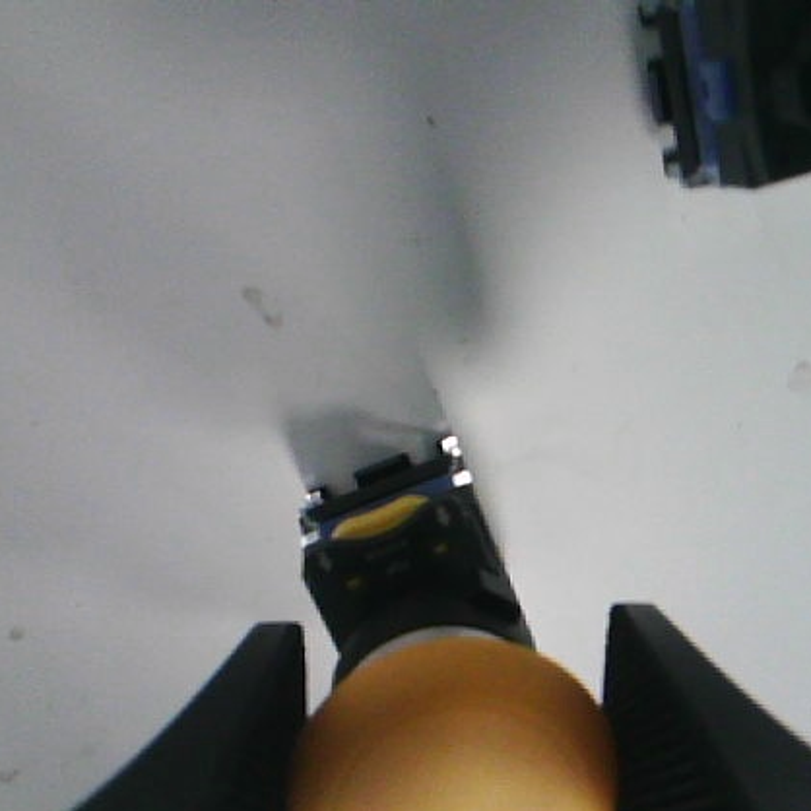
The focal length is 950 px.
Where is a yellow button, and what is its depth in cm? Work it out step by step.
Pixel: (454, 777)
Edges: (291, 784), (616, 784)
Span in pixels = 616 - 291 = 325 px
Physical span ≈ 3.4 cm
Depth = focal length × physical span / span in pixels = 950 × 3.4 / 325 = 9.9 cm
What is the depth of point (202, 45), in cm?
15.3
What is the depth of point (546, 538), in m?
0.186
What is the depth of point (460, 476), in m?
0.177
